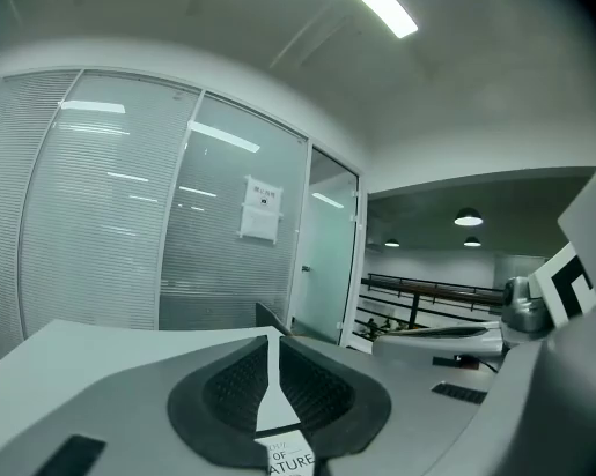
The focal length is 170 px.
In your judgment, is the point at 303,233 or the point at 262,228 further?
the point at 303,233

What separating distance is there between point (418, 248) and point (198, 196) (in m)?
7.689

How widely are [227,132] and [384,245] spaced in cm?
750.6

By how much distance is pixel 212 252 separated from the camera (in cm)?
124.5

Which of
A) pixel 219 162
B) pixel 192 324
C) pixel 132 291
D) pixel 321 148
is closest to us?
pixel 132 291

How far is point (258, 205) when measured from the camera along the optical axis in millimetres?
1505

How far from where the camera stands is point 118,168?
813 millimetres

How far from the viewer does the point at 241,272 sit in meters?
1.391

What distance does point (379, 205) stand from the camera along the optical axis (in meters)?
5.703

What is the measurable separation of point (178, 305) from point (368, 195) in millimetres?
2824

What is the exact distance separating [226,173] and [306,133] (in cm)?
108.5

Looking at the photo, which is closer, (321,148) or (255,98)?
(255,98)

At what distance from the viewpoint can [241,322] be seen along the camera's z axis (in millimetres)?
1374

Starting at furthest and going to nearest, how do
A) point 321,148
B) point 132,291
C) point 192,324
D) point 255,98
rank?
point 321,148 → point 255,98 → point 192,324 → point 132,291

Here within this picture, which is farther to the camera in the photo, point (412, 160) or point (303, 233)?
point (412, 160)

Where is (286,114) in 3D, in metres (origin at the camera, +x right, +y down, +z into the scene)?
(-0.091, -1.353, 1.733)

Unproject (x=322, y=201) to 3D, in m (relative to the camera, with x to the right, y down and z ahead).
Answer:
(0.329, -0.490, 2.360)

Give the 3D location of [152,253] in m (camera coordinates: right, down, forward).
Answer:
(-1.003, 0.090, 0.961)

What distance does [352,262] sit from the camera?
2427 mm

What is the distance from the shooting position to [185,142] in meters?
1.115

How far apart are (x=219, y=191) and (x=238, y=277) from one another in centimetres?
73.3

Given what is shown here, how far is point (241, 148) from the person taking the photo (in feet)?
4.617

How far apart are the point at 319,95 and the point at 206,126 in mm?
1706
